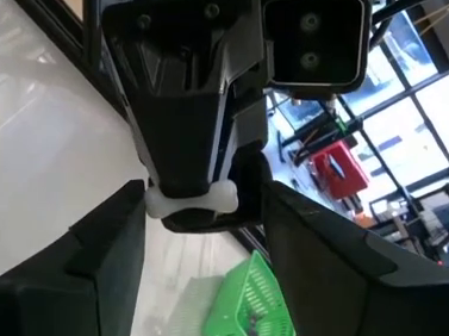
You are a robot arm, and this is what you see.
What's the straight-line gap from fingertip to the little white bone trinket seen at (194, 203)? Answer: 0.7 cm
